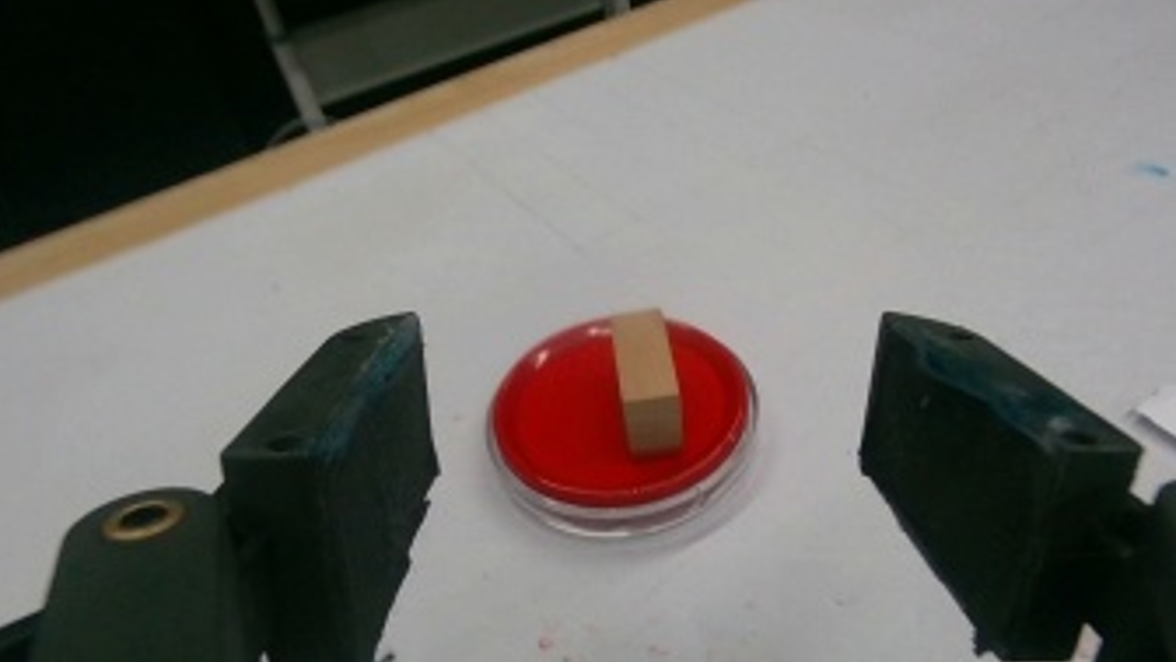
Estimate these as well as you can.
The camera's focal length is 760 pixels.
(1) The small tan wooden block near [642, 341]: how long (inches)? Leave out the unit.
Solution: 1.5
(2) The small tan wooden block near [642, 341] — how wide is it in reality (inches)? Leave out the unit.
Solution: 0.6
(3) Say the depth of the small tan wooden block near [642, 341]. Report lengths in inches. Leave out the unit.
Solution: 8.1
